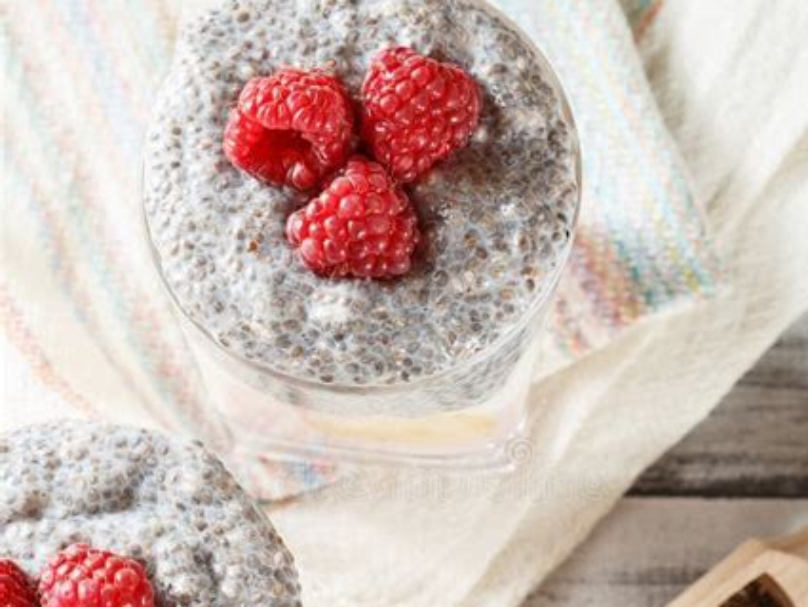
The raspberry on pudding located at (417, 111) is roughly 2cm across.
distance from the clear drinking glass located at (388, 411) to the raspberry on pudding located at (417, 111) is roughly 8cm
